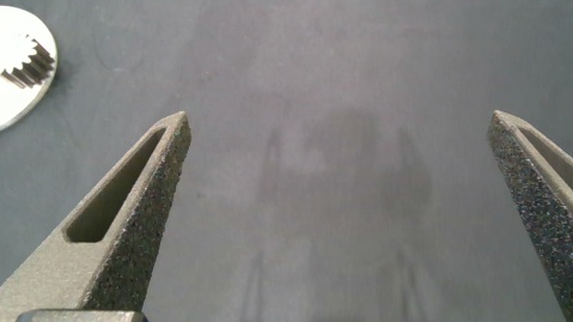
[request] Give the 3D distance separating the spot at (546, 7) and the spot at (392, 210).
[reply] 0.251 m
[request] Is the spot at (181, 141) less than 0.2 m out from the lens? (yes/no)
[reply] yes
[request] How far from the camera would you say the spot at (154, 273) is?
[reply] 0.291 m
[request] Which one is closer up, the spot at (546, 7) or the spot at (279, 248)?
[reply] the spot at (279, 248)
